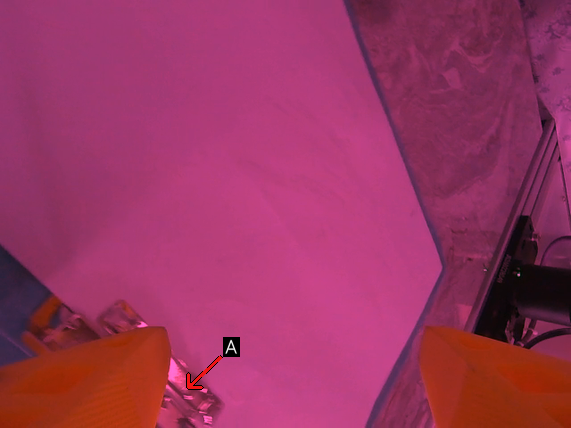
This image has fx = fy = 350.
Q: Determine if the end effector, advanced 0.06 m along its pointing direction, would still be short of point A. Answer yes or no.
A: no
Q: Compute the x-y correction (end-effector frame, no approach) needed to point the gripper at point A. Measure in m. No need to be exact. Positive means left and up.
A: [+0.04, -0.06]
